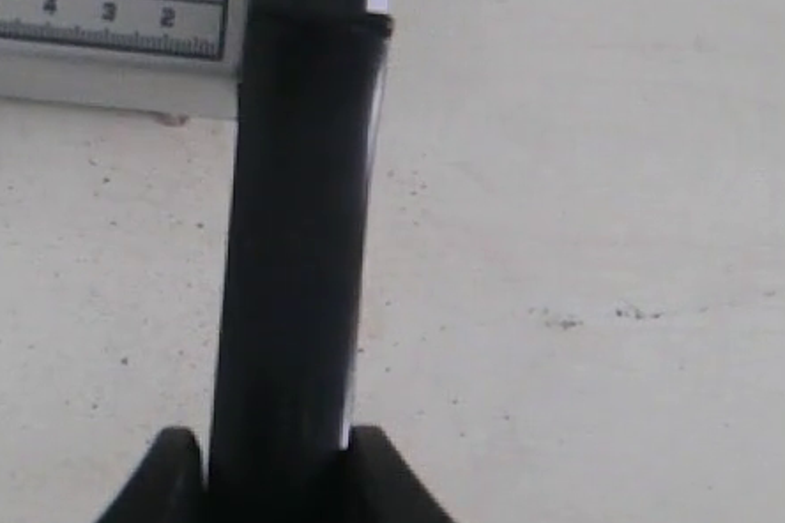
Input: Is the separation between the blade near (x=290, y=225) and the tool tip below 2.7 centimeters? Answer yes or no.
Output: No
